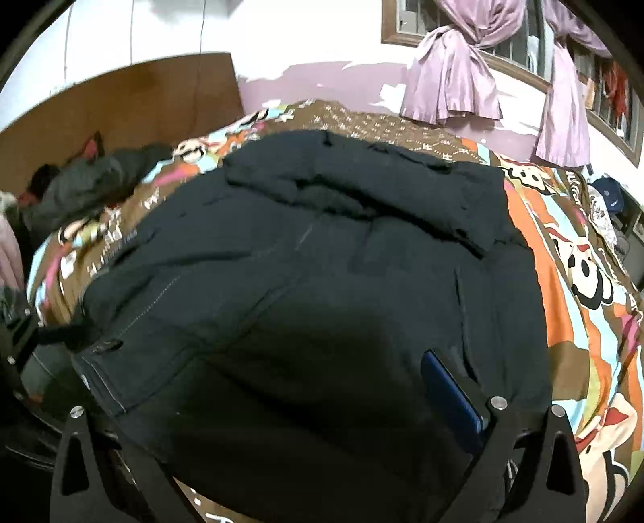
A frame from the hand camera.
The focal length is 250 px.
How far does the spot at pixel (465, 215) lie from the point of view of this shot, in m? About 0.258 m.
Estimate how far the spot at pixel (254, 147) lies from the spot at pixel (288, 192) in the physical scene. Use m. About 0.192 m.
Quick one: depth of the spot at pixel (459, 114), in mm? About 825 mm.
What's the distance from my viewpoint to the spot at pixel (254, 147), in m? About 0.398 m.
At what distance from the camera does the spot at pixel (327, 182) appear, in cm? About 29.9 cm.
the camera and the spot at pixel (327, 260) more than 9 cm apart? Yes.
